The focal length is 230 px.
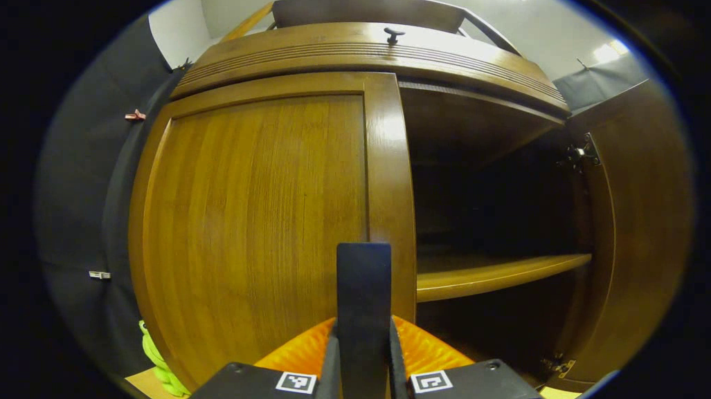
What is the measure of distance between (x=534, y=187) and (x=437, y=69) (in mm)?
267

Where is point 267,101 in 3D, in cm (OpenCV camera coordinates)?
(-8.4, -10.8, 18.2)

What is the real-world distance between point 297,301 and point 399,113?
194 mm

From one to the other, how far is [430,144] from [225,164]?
314mm

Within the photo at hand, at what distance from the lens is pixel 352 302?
0.108m

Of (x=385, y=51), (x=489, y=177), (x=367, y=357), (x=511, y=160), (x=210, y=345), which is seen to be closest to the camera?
(x=367, y=357)

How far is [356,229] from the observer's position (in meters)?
0.158

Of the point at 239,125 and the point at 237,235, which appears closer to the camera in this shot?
the point at 237,235

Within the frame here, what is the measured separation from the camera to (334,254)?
6.04 inches

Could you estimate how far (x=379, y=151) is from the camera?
6.67 inches

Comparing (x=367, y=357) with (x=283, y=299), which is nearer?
(x=367, y=357)

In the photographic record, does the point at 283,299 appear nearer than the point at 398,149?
Yes

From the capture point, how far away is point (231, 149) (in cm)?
17.0

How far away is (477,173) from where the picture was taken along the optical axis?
0.458 m

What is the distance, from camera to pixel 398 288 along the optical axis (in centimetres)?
14.4

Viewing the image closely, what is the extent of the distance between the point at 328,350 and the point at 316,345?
1.0 centimetres

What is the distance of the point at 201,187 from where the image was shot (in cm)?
16.1

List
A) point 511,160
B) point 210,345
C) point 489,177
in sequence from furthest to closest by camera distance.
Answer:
point 489,177 → point 511,160 → point 210,345

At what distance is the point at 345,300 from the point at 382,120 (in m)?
0.156

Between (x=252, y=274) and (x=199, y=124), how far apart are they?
17.7cm

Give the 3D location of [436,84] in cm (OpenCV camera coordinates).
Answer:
(8.7, -14.6, 20.1)

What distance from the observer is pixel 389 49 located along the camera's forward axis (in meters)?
0.199

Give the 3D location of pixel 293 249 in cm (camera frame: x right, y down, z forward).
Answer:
(-4.5, 4.2, 15.4)
